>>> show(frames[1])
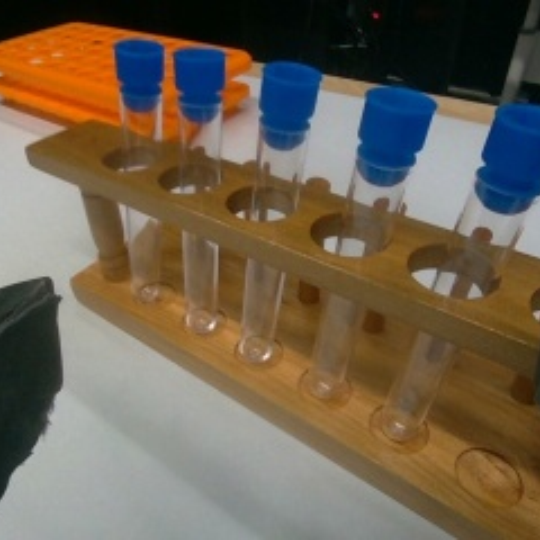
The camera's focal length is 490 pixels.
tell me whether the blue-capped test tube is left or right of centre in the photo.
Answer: right
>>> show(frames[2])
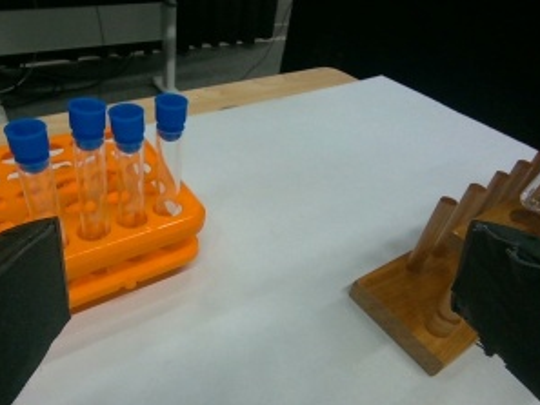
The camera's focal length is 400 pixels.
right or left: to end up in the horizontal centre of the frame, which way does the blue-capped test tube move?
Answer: right
